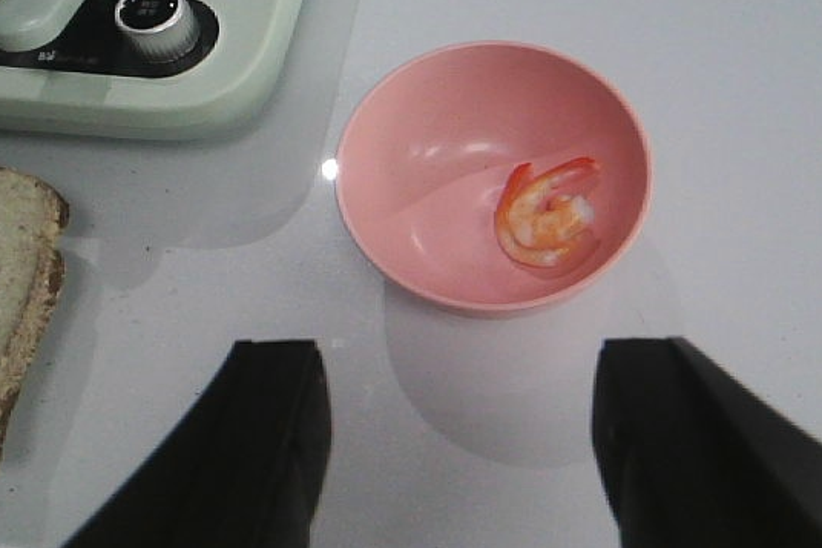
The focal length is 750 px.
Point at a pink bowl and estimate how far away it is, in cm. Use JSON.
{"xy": [433, 146], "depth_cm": 37.2}
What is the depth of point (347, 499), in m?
0.312
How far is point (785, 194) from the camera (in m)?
0.373
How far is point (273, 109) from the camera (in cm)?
41.4
